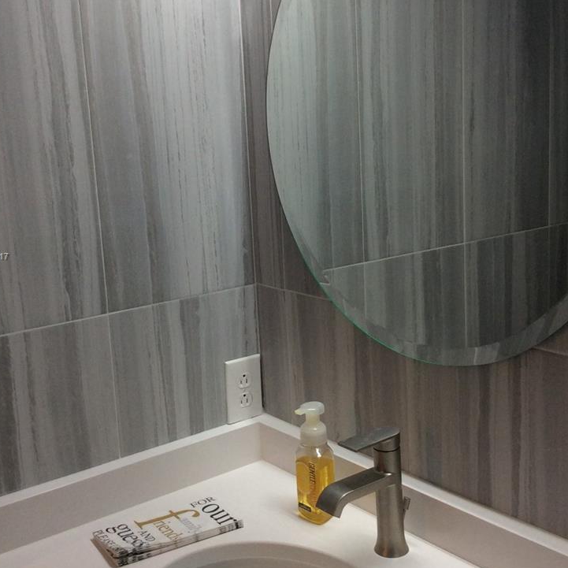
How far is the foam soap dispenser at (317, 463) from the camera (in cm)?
139.1
